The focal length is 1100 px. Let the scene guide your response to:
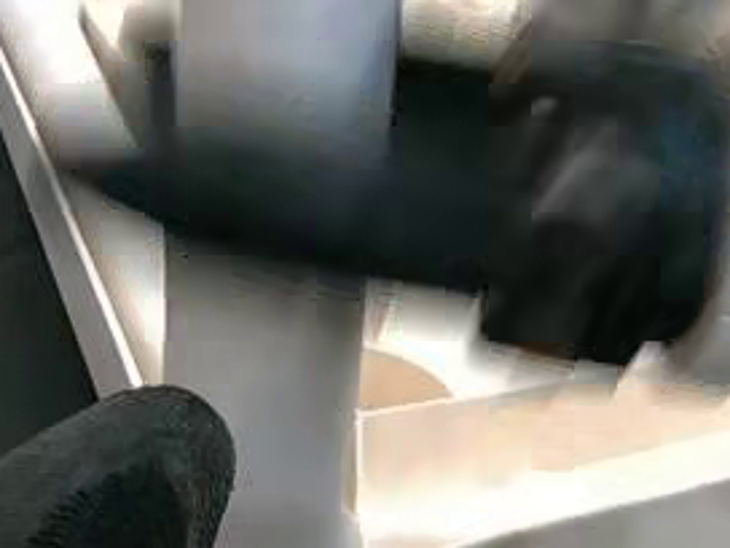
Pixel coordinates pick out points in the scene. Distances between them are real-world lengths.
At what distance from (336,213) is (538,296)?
0.032 meters

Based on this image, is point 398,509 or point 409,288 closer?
point 409,288

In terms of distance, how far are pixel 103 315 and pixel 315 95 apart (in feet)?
0.572

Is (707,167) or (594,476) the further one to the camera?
(594,476)

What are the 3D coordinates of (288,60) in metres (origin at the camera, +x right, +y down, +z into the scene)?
(-0.011, -0.032, 0.168)

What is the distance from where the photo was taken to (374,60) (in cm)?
17.1

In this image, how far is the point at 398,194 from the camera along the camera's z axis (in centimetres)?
16.2

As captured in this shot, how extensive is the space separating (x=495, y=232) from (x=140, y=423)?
0.081m

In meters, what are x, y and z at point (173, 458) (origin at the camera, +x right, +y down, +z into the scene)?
(-0.015, 0.015, 0.090)

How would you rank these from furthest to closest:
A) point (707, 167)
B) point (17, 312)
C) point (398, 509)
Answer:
point (17, 312)
point (398, 509)
point (707, 167)

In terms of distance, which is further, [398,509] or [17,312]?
[17,312]

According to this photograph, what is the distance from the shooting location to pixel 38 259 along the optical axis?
399 mm

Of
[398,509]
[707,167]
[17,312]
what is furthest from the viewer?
[17,312]

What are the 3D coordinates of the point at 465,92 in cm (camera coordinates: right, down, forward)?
(1.7, -2.9, 17.6)

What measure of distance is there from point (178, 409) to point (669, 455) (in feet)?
0.725

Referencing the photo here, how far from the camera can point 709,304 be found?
0.157 meters

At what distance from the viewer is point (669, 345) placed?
16.5cm

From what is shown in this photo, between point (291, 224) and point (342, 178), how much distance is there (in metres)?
0.010

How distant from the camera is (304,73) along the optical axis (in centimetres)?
16.9

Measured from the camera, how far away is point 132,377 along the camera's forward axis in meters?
0.305

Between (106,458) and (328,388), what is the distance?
114mm

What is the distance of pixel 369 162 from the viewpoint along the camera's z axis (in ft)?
0.544

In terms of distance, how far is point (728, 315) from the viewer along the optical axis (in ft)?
0.511
